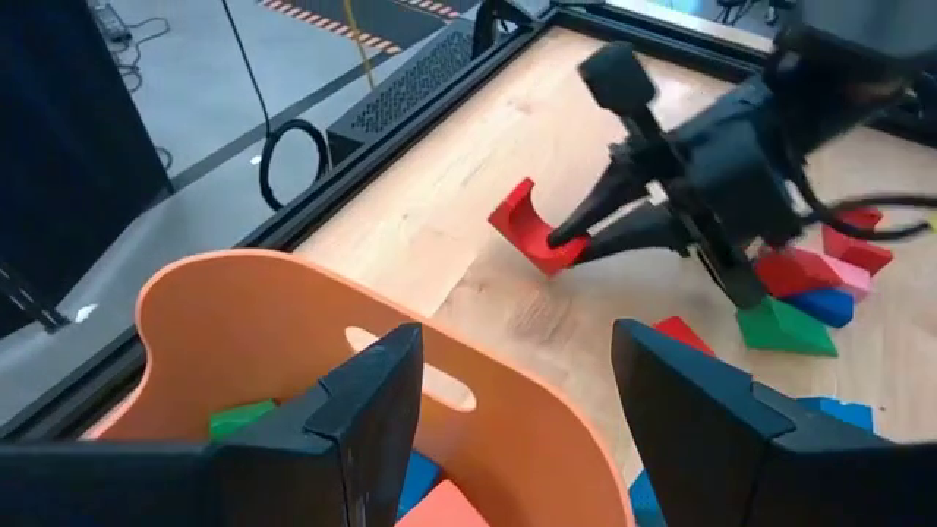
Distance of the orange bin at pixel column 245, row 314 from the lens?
About 8 in.
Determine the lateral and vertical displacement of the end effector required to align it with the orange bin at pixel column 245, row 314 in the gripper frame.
4 in to the left and 1 in down.
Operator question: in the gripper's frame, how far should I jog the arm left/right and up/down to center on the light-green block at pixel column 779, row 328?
7 in to the right and 3 in down.
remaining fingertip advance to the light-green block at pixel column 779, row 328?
About 7 in.
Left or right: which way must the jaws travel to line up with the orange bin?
Left.
